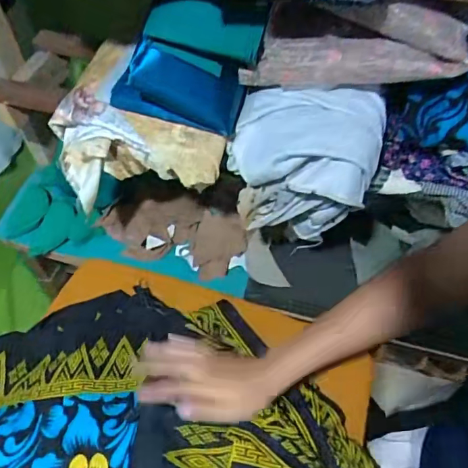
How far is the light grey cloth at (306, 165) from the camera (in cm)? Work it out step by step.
Edges: (227, 163), (378, 163)
True size ≈ 19.7 cm
Size in pixels = 378 - 227 = 151 px
Focal length ≈ 450 px
Distance = focal length * true size / size in pixels = 450 * 19.7 / 151 = 58.7 cm
